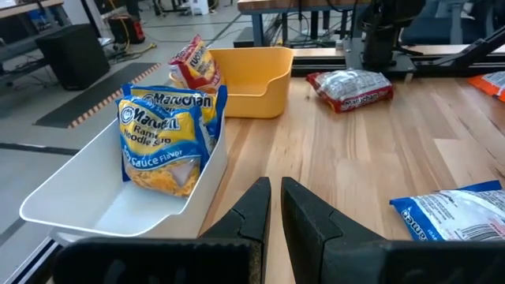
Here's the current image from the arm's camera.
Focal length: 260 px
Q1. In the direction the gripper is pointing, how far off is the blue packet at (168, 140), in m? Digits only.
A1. 0.166

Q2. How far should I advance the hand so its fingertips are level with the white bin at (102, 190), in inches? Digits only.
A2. 6.7

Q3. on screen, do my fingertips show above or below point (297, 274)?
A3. above

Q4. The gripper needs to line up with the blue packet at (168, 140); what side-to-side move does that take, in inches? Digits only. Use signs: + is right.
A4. -4.1

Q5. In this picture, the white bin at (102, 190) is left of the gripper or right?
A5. left

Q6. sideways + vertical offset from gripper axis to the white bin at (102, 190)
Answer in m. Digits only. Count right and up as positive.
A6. (-0.192, -0.101)

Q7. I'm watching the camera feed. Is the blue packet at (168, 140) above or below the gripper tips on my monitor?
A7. above

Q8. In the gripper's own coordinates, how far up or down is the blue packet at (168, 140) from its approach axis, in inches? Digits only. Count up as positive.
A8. -1.4

